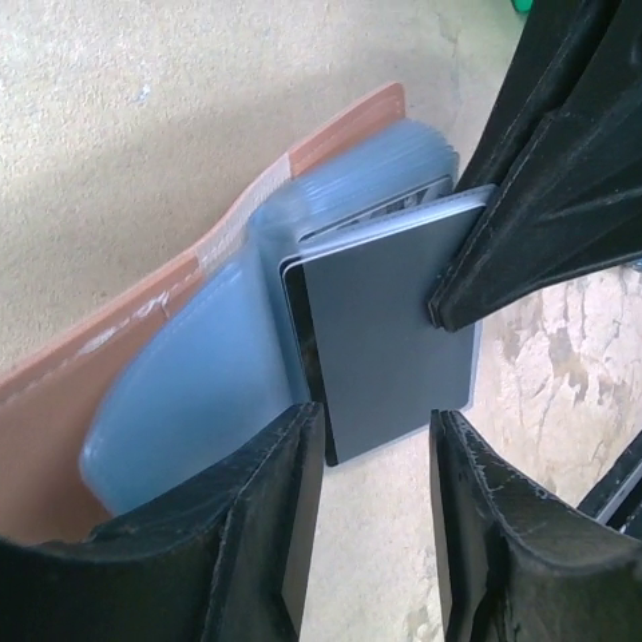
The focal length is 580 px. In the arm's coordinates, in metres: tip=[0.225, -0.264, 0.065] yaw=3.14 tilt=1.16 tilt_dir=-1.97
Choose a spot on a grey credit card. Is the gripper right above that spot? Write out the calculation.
Grey credit card: at (387, 367)
Spot straight below the gripper: (264, 419)
Error right in the image ≈ 0.011 m
Error up in the image ≈ 0.015 m
Image right, in the arm's axes = (cos(yaw), sin(yaw)) = (cos(3.14), sin(3.14)) = (-1.000, 0.002)
Image up, in the arm's axes = (-sin(yaw), cos(yaw)) = (-0.002, -1.000)
Move = error right × image right + error up × image up = 0.011 × (-1.000, 0.002) + 0.015 × (-0.002, -1.000) = (-0.011, -0.015) m
Target = tip + move = (0.225, -0.264) + (-0.011, -0.015) = (0.214, -0.279) m
Distance to move = √((-0.011)² + (-0.015)²) = 0.019 m
Lined up (within 0.02 m)? 0.019 < 0.02, so yes
